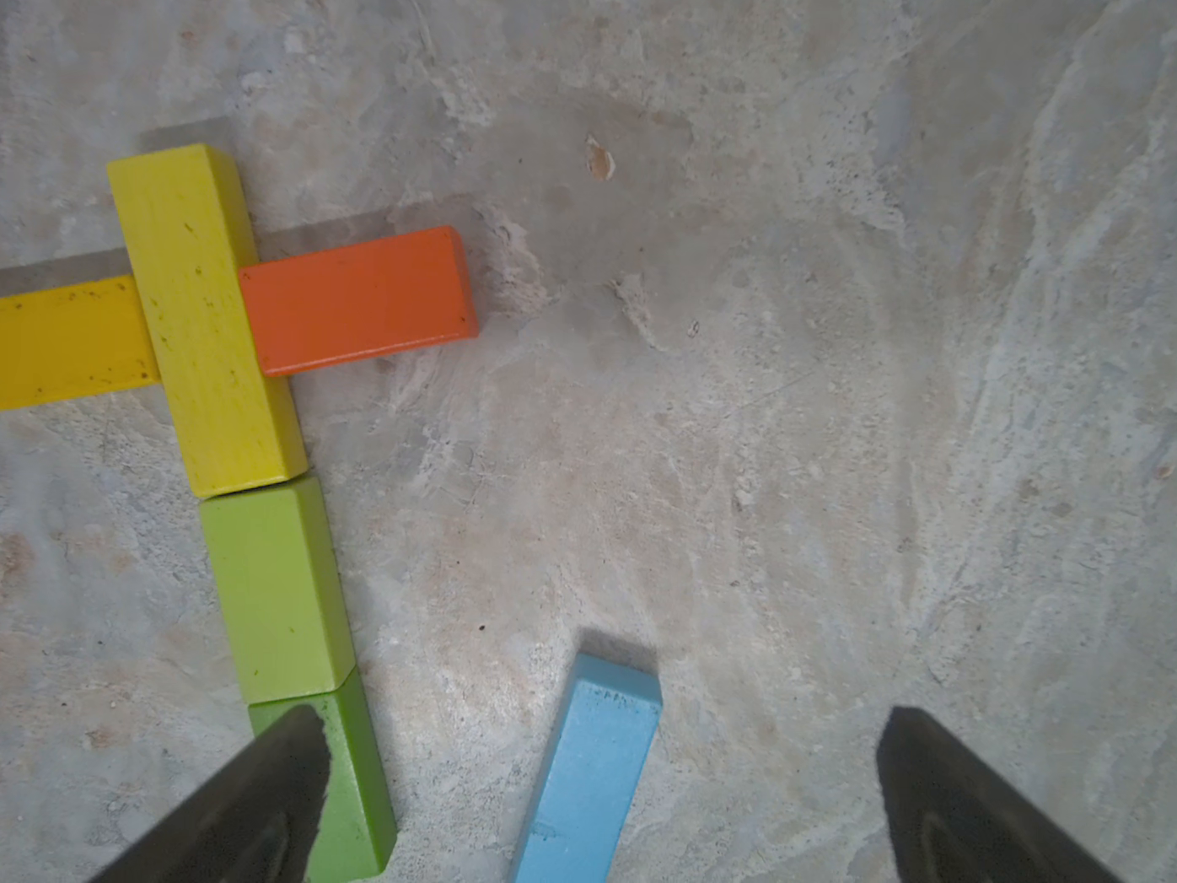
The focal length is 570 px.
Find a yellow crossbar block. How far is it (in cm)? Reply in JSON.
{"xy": [40, 345], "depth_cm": 16.3}
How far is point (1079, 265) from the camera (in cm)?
17.5
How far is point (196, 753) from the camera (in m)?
0.193
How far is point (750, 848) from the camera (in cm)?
19.9
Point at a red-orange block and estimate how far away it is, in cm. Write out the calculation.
Pixel: (357, 300)
Edges: (250, 323), (468, 279)
Size in pixels = √((468 - 250)² + (323 - 279)²) = 222 px
Real size ≈ 6.4 cm
Depth = focal length · real size / size in pixels = 570 · 6.4 / 222 = 16.4 cm
